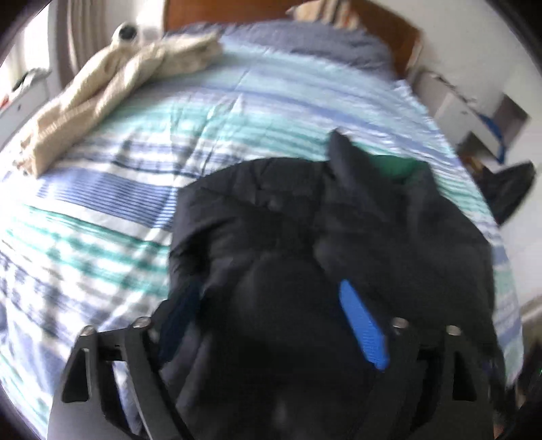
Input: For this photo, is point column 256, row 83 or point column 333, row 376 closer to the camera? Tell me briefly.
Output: Should be point column 333, row 376.
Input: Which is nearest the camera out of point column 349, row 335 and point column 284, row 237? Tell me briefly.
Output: Point column 349, row 335.
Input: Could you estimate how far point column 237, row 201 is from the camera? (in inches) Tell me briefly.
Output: It's about 6.4 inches away.
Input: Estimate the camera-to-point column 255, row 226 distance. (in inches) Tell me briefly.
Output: About 6.0 inches from the camera.
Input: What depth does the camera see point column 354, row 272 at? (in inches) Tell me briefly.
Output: That's 5.7 inches.
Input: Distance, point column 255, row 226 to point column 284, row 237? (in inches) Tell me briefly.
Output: They're about 0.9 inches apart.
